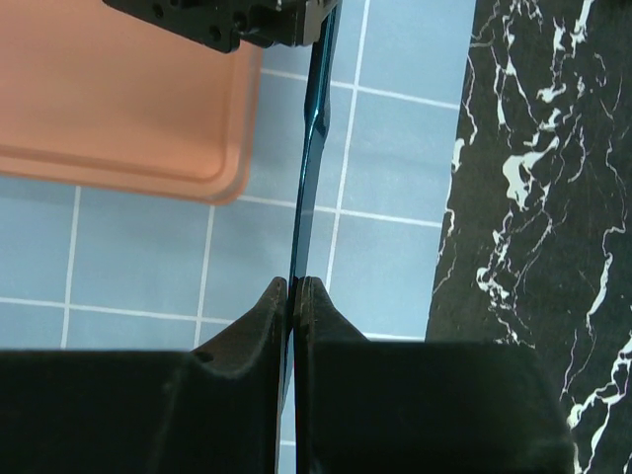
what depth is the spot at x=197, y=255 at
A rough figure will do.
25 centimeters
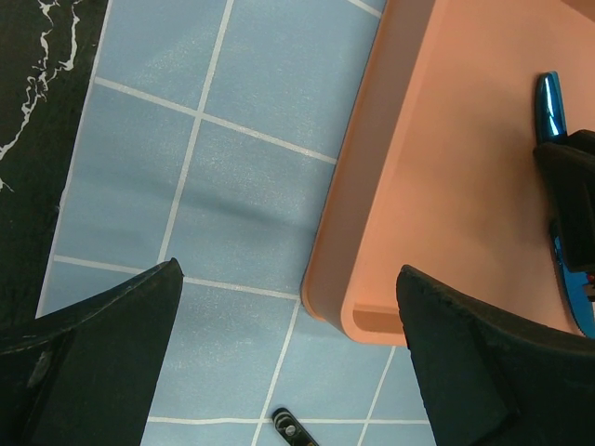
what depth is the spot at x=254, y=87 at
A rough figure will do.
18 centimeters
